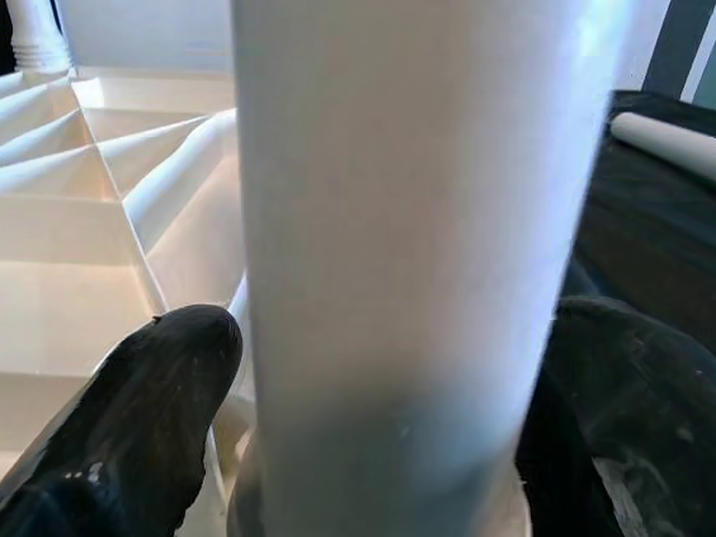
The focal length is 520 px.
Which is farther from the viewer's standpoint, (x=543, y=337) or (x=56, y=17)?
(x=56, y=17)

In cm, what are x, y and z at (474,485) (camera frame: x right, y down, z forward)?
(1.4, 2.6, 6.2)

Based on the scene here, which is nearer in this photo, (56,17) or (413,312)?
(413,312)

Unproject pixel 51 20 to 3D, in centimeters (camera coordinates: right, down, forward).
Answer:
(-31.9, -25.7, 52.3)

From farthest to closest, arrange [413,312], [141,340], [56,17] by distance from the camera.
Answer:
[56,17] → [141,340] → [413,312]

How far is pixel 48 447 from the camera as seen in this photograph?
57mm

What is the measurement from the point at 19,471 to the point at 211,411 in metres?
0.03

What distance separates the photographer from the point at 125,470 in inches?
2.28

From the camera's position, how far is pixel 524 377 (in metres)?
0.06

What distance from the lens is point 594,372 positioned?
6.7cm

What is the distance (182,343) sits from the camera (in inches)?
2.97

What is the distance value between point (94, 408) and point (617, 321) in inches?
2.63

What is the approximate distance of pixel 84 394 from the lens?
63 millimetres

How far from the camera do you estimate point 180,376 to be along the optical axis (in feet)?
0.23

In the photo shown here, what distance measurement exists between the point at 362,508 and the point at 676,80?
92.2cm

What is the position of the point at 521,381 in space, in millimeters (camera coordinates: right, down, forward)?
(19, 13, 60)

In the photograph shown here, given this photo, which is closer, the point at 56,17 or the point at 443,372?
the point at 443,372

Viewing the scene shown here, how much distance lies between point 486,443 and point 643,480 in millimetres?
19

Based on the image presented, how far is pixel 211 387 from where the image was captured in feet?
0.26

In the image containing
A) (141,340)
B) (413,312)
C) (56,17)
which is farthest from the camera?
(56,17)

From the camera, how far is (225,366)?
85mm

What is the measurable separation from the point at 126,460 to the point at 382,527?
32 mm
